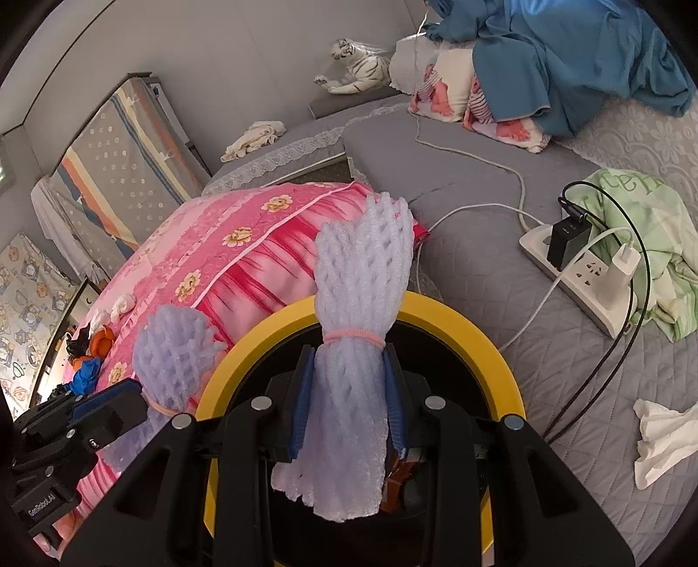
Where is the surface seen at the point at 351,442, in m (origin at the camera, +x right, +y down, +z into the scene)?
(0.001, 0.058, 0.086)

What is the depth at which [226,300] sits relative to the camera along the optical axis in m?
0.269

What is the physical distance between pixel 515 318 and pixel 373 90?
6.849 feet

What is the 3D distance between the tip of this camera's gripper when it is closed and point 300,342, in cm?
14.1

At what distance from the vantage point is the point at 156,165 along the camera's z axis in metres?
1.541

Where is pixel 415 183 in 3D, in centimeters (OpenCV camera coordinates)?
(15.4, -23.1, 57.4)

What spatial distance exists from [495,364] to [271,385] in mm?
144

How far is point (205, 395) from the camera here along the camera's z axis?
216 mm

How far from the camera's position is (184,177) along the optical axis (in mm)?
1678

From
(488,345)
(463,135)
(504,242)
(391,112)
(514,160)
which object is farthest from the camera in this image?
(391,112)

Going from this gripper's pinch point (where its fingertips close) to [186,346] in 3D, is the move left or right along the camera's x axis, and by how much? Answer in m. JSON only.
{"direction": "left", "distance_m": 0.079}

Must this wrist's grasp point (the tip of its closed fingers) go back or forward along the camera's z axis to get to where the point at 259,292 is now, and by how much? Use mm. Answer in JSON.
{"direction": "forward", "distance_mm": 157}

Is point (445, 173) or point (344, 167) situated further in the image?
point (344, 167)

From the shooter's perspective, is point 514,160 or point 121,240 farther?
point 121,240

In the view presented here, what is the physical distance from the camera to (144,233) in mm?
1868

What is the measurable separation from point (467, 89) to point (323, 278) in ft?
3.567

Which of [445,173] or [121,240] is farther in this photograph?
[121,240]

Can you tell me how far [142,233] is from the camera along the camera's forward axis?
6.121 ft

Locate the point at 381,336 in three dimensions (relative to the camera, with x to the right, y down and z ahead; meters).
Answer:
(0.014, 0.022, 0.112)

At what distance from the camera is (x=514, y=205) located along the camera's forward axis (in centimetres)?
40.4

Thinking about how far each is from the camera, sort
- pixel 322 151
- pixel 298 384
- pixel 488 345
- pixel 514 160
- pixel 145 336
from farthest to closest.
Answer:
pixel 322 151
pixel 514 160
pixel 488 345
pixel 145 336
pixel 298 384

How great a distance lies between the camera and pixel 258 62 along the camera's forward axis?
1.558 metres

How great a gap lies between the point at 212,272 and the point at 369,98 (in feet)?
6.511

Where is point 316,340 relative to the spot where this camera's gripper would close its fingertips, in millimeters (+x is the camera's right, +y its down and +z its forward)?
(-33, 19, 131)

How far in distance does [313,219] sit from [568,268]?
0.340 meters

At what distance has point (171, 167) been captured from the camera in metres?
1.592

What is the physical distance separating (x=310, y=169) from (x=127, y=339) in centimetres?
132.1
